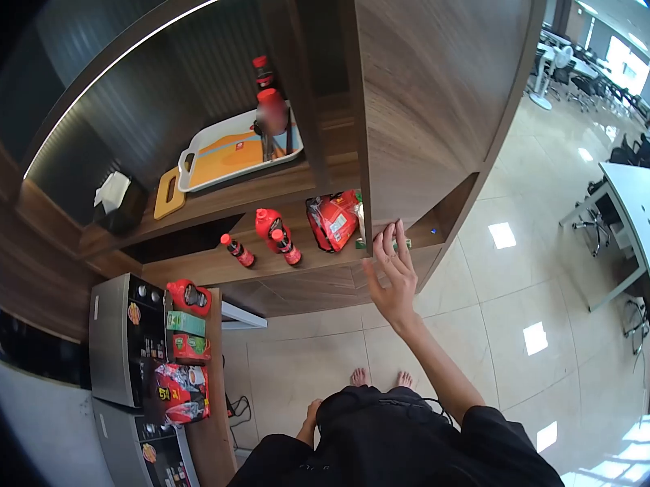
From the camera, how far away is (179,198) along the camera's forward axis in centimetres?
57.4

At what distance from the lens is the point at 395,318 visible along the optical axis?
1.258ft

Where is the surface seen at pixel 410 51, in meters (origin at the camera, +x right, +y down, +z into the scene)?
(0.060, -0.145, 0.137)

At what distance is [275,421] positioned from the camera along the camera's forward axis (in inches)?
52.92

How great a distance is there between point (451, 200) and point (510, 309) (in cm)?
120.2

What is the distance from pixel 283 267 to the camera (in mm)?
950

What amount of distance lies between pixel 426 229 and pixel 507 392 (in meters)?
1.345

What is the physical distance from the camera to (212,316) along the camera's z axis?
87.7cm

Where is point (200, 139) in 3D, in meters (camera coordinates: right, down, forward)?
(-0.413, -0.335, 0.688)

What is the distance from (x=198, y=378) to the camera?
2.356ft

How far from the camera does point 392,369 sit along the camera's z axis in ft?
4.415

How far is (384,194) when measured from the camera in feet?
0.934

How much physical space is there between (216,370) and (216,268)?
1.381 ft

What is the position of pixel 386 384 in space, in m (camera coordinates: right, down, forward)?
(0.354, 0.849, 1.291)

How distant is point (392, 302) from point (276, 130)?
50.2 centimetres

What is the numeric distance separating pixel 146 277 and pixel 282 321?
3.129ft

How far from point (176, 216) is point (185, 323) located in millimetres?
406

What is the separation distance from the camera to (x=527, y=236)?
1504 mm
